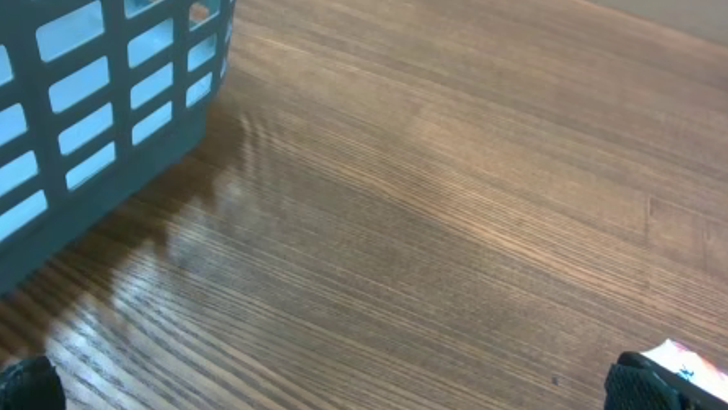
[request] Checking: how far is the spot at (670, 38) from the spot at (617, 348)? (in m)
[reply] 0.377 metres
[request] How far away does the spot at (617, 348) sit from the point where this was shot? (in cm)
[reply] 27.3 centimetres
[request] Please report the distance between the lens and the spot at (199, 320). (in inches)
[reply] 9.5 inches
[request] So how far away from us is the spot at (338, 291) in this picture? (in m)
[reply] 0.265 metres
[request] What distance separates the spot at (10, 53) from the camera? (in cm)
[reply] 14.9 centimetres
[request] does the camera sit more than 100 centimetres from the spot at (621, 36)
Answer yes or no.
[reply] no
